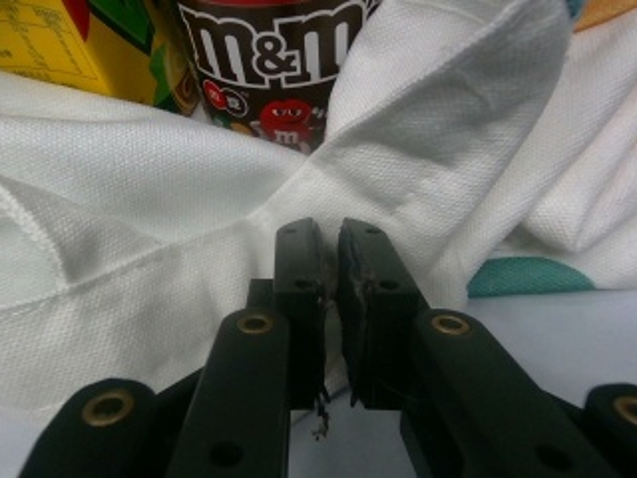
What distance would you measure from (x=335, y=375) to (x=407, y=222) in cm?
3.9

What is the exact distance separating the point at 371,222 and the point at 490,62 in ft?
0.126

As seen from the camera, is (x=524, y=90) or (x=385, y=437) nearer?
(x=524, y=90)

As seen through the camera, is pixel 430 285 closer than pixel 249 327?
No

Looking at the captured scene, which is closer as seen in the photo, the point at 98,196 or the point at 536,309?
the point at 98,196

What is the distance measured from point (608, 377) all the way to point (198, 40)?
0.433 ft

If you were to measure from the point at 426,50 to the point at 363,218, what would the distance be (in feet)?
0.134

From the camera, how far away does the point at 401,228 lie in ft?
0.331

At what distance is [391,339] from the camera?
0.072m

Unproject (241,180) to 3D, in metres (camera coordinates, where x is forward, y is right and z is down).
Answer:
(0.107, -0.019, -0.015)

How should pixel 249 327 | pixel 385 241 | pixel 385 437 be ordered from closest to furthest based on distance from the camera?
1. pixel 249 327
2. pixel 385 241
3. pixel 385 437

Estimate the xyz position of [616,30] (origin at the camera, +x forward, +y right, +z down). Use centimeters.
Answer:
(10.6, 6.9, -4.8)

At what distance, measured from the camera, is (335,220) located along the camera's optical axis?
0.100 meters

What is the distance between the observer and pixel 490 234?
0.106 metres

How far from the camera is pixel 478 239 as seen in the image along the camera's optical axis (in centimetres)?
10.7

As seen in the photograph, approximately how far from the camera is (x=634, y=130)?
0.107 metres

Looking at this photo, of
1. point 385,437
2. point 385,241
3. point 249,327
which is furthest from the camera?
point 385,437

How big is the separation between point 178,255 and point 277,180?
31mm

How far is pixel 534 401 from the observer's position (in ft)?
0.173

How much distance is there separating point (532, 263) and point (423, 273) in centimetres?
3.7

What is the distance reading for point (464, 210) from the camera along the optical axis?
0.099 m

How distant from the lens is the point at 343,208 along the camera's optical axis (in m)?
0.098

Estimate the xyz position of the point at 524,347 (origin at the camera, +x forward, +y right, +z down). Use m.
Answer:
(0.116, 0.053, 0.028)
